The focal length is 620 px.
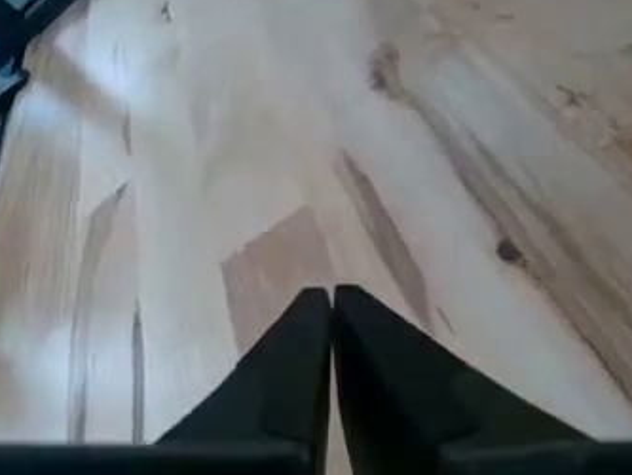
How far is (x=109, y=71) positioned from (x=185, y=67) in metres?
0.103

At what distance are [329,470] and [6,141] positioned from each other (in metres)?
0.433

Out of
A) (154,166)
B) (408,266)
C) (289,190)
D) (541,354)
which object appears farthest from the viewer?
(154,166)

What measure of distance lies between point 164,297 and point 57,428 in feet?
0.225

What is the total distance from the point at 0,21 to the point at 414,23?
1.689 feet

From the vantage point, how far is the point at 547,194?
17.6 cm

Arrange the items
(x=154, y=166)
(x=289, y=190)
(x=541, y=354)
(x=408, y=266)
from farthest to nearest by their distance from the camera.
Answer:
(x=154, y=166) → (x=289, y=190) → (x=408, y=266) → (x=541, y=354)

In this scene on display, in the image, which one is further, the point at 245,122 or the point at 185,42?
the point at 185,42

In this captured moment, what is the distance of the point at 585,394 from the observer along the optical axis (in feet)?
0.467

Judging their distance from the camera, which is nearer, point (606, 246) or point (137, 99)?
point (606, 246)

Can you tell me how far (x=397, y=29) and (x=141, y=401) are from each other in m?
0.184

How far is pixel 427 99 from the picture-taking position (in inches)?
8.95

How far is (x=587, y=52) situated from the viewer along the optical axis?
194 millimetres

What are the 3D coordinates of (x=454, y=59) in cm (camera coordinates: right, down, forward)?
(5.1, -6.6, 23.0)

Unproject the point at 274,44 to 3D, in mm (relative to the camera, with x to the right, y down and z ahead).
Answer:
(-22, -101, 319)

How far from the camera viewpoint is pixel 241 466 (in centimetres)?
3.4

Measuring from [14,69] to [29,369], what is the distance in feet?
1.387

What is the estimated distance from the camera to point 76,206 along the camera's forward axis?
35.1 cm

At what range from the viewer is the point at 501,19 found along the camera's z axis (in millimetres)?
226

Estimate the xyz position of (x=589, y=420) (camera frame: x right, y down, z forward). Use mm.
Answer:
(59, 40, 139)

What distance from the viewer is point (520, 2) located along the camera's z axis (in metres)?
0.225

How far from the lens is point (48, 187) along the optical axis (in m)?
0.388
